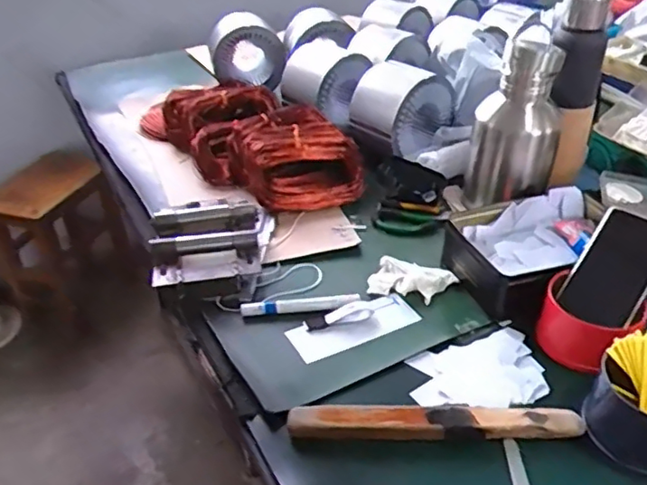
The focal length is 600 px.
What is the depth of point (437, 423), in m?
0.559
